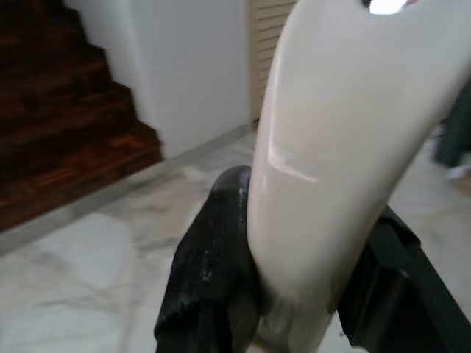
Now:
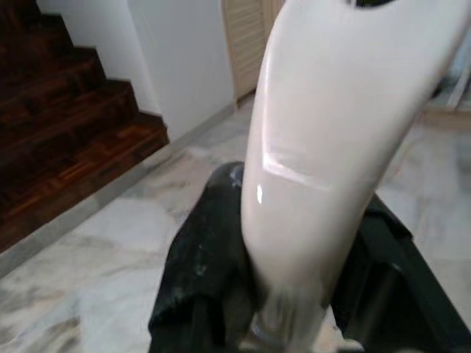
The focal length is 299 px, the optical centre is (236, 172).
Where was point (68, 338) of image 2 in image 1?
out of view
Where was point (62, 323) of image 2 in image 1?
out of view
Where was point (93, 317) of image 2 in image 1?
out of view
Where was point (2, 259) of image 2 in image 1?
out of view
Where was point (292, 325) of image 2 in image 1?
on the gripper
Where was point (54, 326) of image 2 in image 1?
out of view
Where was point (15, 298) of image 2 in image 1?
out of view
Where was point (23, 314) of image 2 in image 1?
out of view
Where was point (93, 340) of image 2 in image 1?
out of view
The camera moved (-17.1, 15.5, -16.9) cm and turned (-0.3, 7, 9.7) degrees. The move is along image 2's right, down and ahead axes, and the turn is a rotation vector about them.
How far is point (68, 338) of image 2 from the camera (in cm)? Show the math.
Match in image 1: out of view, so can't triangulate
Estimated depth ≈ 85.2 cm
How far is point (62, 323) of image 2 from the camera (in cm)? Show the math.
Match in image 1: out of view, so can't triangulate
Estimated depth ≈ 88.7 cm
